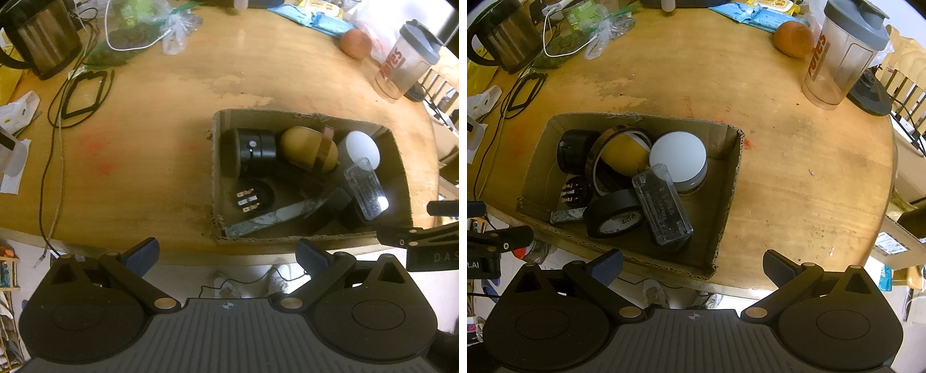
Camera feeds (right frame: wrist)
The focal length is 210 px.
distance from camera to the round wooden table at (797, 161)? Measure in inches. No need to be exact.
around 10in
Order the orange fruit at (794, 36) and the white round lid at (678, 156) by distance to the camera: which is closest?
the white round lid
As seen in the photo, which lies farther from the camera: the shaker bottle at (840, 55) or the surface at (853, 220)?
the surface at (853, 220)
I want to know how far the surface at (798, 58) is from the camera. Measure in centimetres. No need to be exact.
around 32cm
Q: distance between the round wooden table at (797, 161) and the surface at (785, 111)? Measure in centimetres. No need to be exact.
around 8cm
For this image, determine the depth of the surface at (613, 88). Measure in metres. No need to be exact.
around 0.32m
